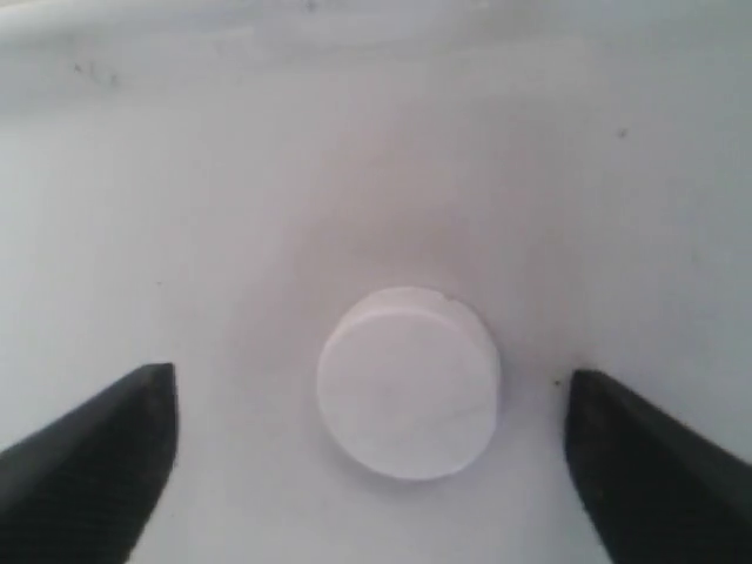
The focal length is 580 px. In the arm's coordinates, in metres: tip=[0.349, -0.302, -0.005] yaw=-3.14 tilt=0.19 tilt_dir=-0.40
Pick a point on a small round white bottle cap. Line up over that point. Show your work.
Small round white bottle cap: at (409, 382)
Spot straight below the gripper: (384, 398)
Offset right in the picture: about 0.005 m
Offset up in the picture: about 0.005 m
Picture right, in the arm's axes = (cos(yaw), sin(yaw)) = (cos(-3.14), sin(-3.14)) = (-1.000, -0.002)
Picture up, in the arm's axes = (-sin(yaw), cos(yaw)) = (0.002, -1.000)
Move = offset right * picture right + offset up * picture up = 0.005 * (-1.000, -0.002) + 0.005 * (0.002, -1.000) = (-0.005, -0.005) m
New position = tip + move = (0.349, -0.302) + (-0.005, -0.005) = (0.344, -0.307) m
Length of the move = sqrt((-0.005)^2 + (-0.005)^2) = 0.007 m
Lined up already (within 0.02 m)? 0.007 < 0.02, so yes
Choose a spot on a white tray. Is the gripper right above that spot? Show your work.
White tray: at (377, 141)
Spot straight below the gripper: (384, 398)
Offset right in the picture: about -0.004 m
Offset up in the picture: about 0.054 m
Picture right, in the arm's axes = (cos(yaw), sin(yaw)) = (cos(-3.14), sin(-3.14)) = (-1.000, -0.002)
Picture up, in the arm's axes = (-sin(yaw), cos(yaw)) = (0.002, -1.000)
Move = offset right * picture right + offset up * picture up = -0.004 * (-1.000, -0.002) + 0.054 * (0.002, -1.000) = (0.004, -0.054) m
New position = tip + move = (0.349, -0.302) + (0.004, -0.054) = (0.353, -0.356) m
Length of the move = sqrt(0.004^2 + (-0.054)^2) = 0.054 m
Lined up (within 0.02 m)? 0.054 >= 0.02, so no
